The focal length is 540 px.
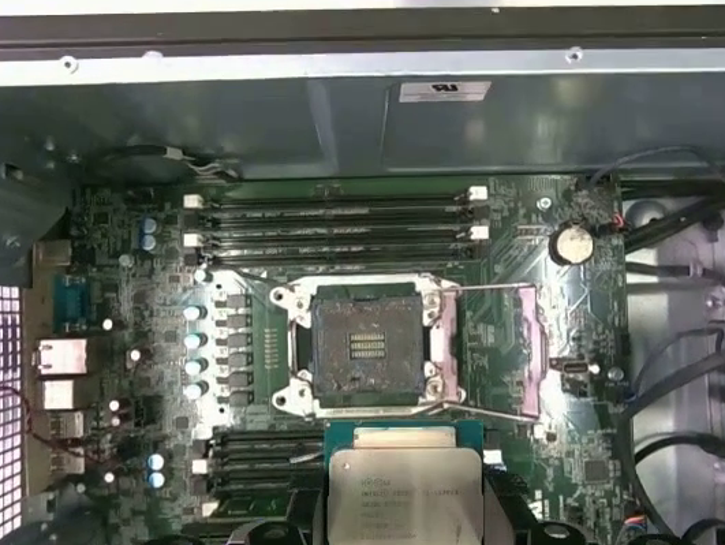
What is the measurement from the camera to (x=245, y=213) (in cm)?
29.6

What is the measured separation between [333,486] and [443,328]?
0.148 meters

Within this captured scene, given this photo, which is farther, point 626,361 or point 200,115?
point 626,361

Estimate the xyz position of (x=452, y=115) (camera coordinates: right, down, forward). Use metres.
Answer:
(0.035, -0.061, 0.211)

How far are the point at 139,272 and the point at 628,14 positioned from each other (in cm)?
25.4

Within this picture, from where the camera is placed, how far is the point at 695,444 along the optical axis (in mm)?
293

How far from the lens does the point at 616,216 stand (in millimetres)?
277

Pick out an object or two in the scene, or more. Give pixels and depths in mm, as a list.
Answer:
- cpu (402,510): 149 mm
- open dark socket (365,346): 289 mm

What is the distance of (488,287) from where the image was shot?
0.961ft

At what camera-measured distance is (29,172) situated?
22.0cm

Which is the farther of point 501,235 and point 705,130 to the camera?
point 501,235

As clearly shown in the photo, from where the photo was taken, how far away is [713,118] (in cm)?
20.5

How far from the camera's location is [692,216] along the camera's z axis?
11.90 inches

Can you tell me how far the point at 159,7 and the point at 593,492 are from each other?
29.7cm

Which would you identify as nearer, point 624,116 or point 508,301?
point 624,116

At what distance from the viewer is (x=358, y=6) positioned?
148mm

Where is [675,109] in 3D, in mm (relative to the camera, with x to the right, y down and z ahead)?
(113, -59, 193)

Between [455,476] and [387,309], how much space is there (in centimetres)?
14.6
